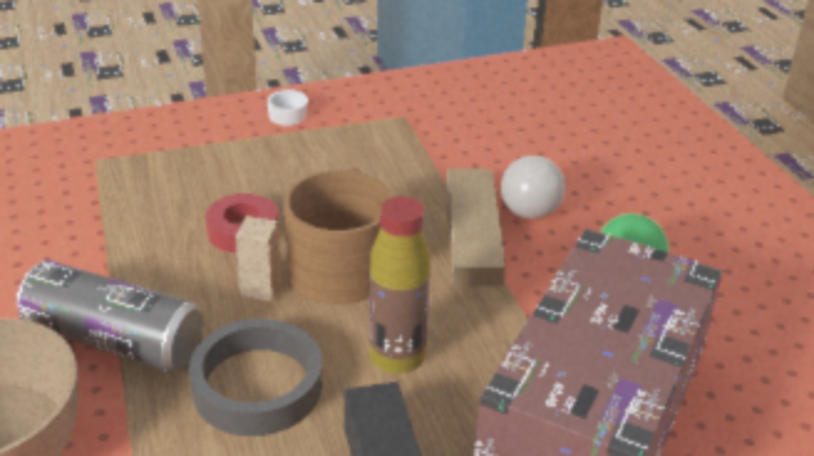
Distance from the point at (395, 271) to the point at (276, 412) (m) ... 0.126
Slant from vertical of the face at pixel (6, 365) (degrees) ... 17
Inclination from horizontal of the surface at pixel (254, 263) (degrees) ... 90
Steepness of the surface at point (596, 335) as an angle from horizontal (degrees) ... 0
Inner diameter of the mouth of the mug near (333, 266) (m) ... 0.080
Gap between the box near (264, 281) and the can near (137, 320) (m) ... 0.056
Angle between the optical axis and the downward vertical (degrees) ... 53
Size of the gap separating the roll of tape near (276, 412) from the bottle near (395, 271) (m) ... 0.040
